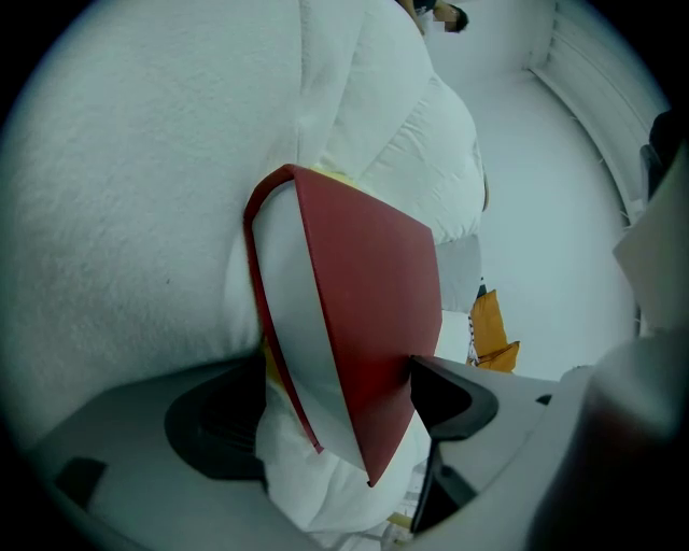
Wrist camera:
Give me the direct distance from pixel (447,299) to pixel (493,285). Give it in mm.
1331
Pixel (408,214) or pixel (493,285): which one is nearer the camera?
pixel (408,214)
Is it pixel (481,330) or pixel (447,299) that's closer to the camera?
pixel (447,299)
